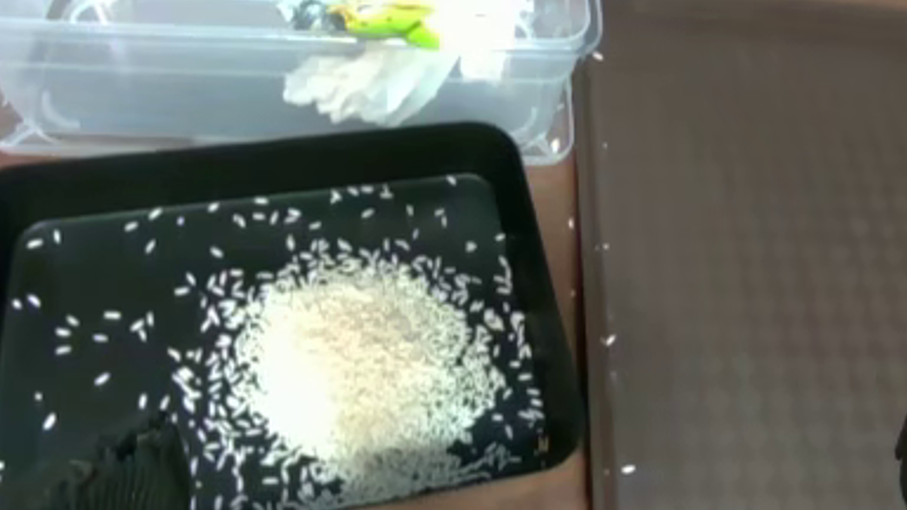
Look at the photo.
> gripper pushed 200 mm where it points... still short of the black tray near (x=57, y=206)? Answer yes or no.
Yes
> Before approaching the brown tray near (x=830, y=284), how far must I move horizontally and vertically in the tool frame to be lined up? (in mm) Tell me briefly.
Go 168 mm right and 178 mm down.
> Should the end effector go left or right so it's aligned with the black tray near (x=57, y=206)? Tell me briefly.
Easy: left.
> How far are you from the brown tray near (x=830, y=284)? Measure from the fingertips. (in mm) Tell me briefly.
My estimate: 387 mm.
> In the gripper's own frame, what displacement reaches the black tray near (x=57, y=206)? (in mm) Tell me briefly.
Go 245 mm left, 112 mm down and 270 mm forward.
